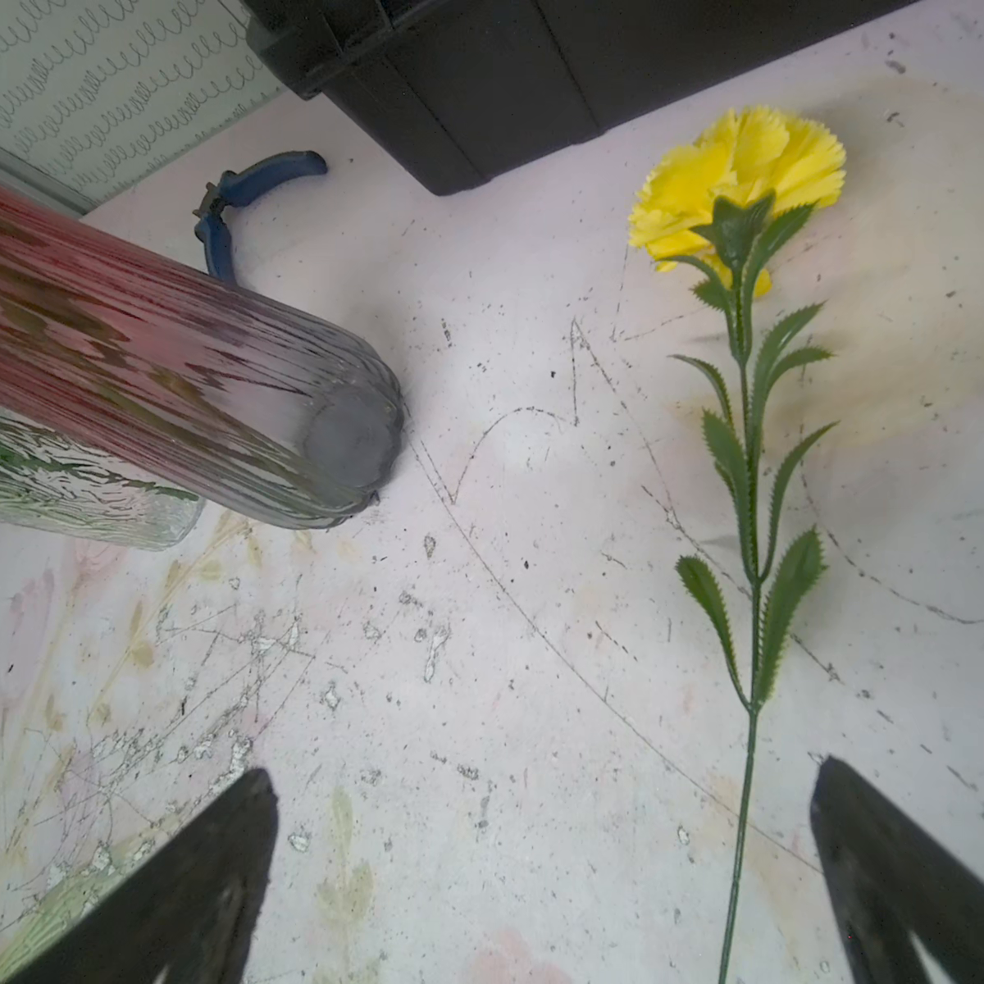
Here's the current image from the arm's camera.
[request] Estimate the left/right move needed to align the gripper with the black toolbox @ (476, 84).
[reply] Should be 3.0 cm to the left.
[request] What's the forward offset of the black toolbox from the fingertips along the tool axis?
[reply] Approx. 23.6 cm.
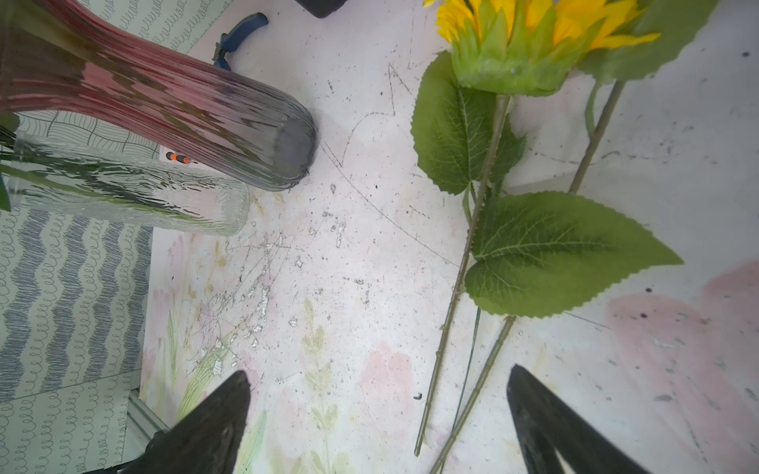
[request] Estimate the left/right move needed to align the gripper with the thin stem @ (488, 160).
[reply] Should be 6.8 cm to the right.
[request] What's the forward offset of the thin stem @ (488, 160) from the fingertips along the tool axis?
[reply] Approx. 10.2 cm.
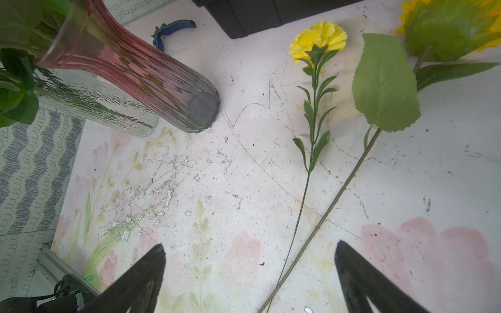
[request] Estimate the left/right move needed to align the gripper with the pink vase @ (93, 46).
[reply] Should be 15.5 cm to the left.
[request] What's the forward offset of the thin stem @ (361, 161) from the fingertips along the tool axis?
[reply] Approx. 11.9 cm.
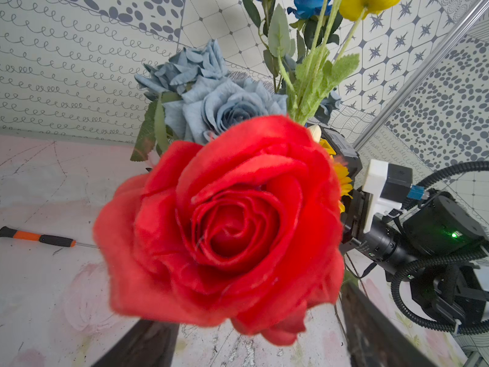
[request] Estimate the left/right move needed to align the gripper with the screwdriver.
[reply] Should be 35.1 cm to the left.
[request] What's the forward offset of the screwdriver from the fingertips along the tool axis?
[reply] Approx. 19.4 cm.
